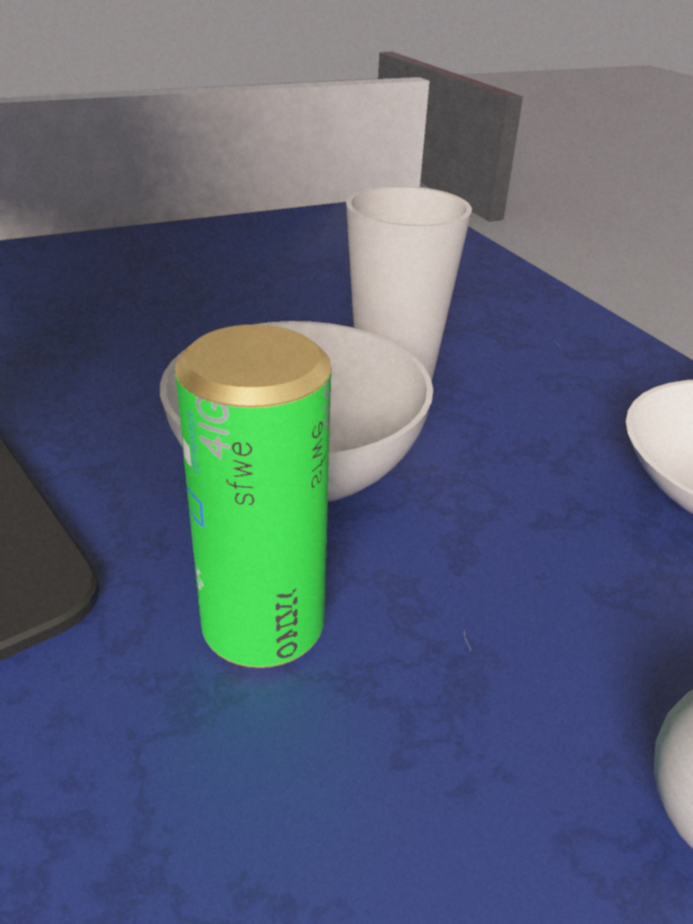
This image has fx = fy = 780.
Compare the depth of the surface at (622, 209) and the surface at (371, 314); which is closer to the camera?
The surface at (371, 314)
How far is the can seen at (257, 488) from where the picture was taken?
26.5 centimetres
the surface at (464, 112) or the cup seen at (405, 263) nearer to camera
The cup seen at (405, 263)
